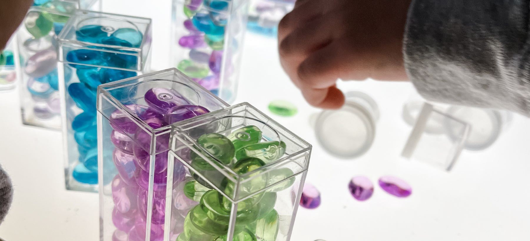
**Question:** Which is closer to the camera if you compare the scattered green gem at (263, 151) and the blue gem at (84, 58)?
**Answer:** the scattered green gem

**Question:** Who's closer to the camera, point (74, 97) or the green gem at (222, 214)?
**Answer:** the green gem at (222, 214)

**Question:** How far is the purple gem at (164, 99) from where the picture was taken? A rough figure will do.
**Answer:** ~26 cm

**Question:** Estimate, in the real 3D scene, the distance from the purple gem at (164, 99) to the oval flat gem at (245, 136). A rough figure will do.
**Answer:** ~4 cm

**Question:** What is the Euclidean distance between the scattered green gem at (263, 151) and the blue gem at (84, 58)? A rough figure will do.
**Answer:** ~10 cm

